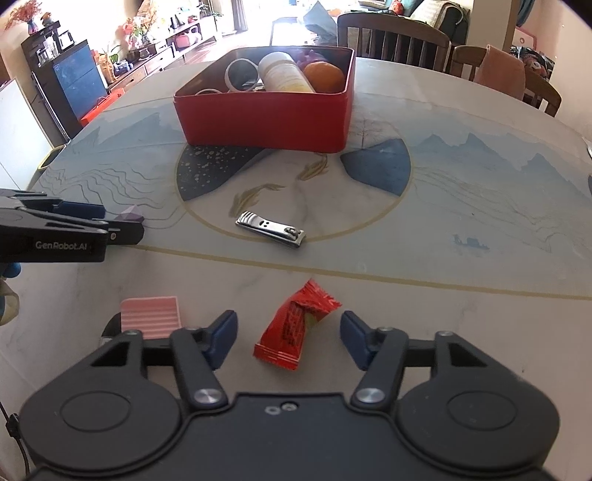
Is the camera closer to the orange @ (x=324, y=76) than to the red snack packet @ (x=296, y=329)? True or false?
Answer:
False.
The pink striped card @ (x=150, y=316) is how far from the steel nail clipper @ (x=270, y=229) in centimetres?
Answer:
10.5 cm.
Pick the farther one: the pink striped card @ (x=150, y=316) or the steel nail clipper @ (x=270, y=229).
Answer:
The steel nail clipper.
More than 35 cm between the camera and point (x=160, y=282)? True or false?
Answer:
False.
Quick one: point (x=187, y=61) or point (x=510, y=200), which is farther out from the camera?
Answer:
Point (x=187, y=61).
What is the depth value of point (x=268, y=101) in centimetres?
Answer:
21.9 cm.
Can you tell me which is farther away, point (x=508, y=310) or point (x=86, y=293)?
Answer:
Point (x=86, y=293).
